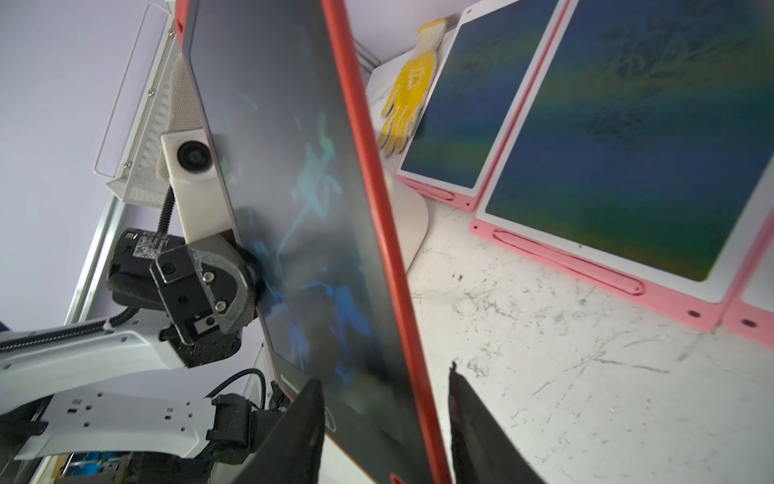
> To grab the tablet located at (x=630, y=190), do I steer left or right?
Hmm, right.
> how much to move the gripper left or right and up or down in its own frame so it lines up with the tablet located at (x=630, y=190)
Move 0.184 m right and 0.026 m up.
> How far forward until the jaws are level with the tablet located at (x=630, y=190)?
0.135 m or so.
